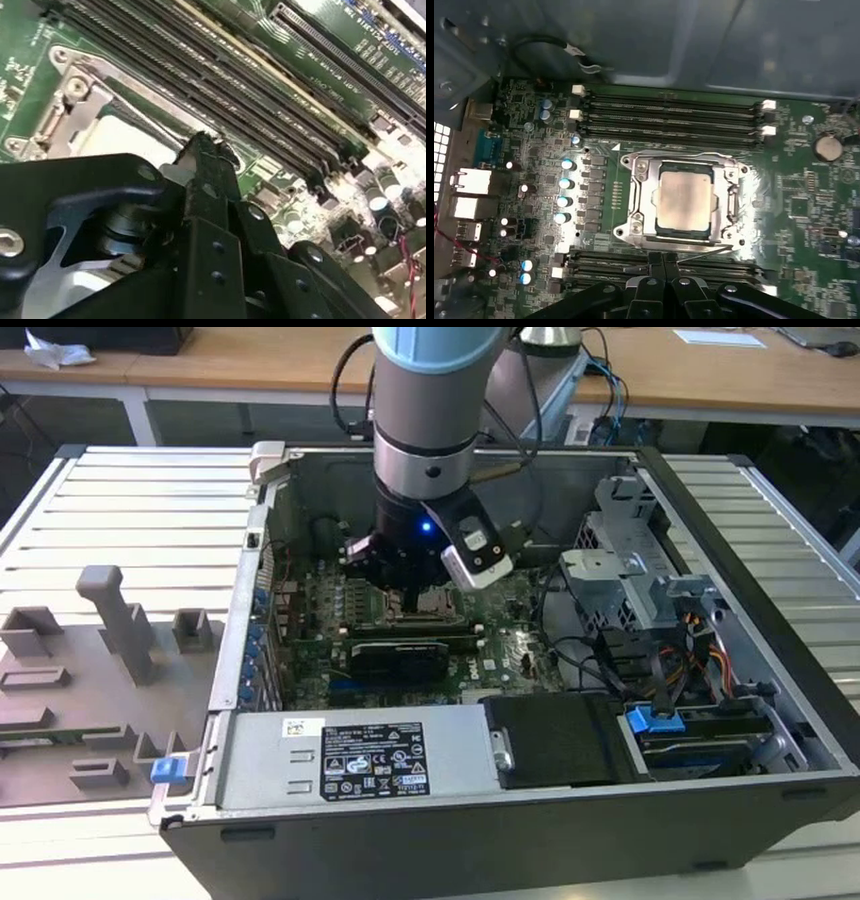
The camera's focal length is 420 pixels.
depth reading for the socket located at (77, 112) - 183 mm
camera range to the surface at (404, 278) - 228 mm
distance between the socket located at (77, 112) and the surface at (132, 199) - 96 mm
